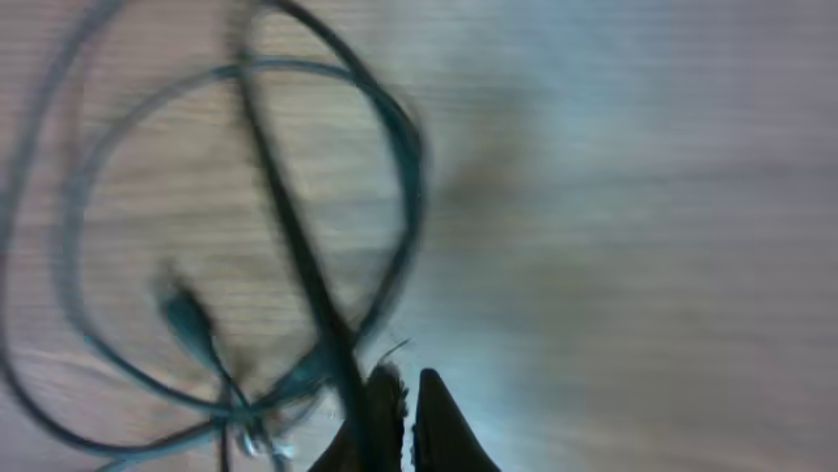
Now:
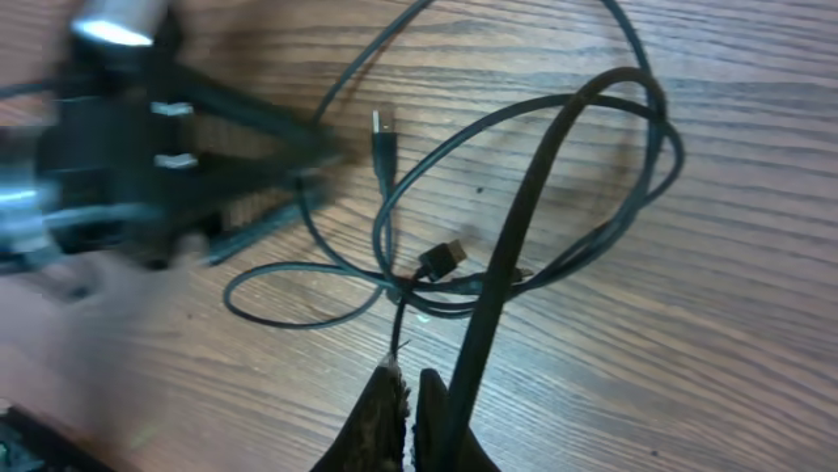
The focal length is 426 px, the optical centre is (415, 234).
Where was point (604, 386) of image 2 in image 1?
out of view
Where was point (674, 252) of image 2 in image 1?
[641, 352]
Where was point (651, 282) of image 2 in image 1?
[622, 392]
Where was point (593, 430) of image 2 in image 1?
out of view
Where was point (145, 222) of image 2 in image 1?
moved
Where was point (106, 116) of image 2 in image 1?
out of view
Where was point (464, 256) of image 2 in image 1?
hidden
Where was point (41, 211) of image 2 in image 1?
out of view
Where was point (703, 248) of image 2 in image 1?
[675, 341]
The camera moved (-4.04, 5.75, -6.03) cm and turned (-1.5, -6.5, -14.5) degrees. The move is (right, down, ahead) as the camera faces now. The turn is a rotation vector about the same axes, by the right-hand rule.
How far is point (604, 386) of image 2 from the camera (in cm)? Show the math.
Same point in image 1: out of view, so can't triangulate
Depth ~ 25.0 cm
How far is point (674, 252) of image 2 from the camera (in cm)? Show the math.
Same point in image 1: (641, 352)
Lens distortion: small
Without the rotation = (641, 352) rotated by (1.5, 6.5, 14.5) degrees = (666, 409)
Parallax in y = 409 - 252 = 157 px
Pixels from centre = 409 - 234 = 175 px
Depth = (focal length * move down - pixels from centre * move ahead) / parallax = (426 * 5.75 - 175 * (-6.03)) / 157 = (2449.5 - (-1055.25)) / 157 = 3504.75 / 157 = 22.3 cm
